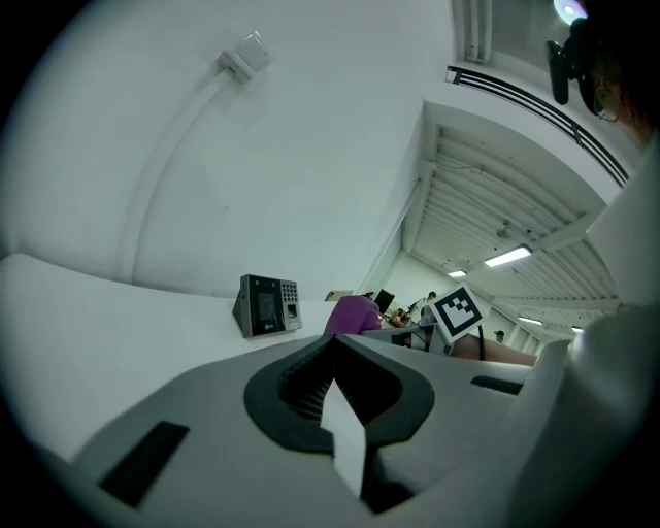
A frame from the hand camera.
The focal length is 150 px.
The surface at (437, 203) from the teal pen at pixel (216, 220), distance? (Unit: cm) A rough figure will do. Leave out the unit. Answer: no teal pen in view
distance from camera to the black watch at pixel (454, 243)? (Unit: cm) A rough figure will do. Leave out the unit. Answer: not visible
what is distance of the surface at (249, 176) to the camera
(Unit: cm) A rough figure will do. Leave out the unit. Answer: 33
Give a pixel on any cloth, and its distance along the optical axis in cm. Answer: (353, 314), 27 cm
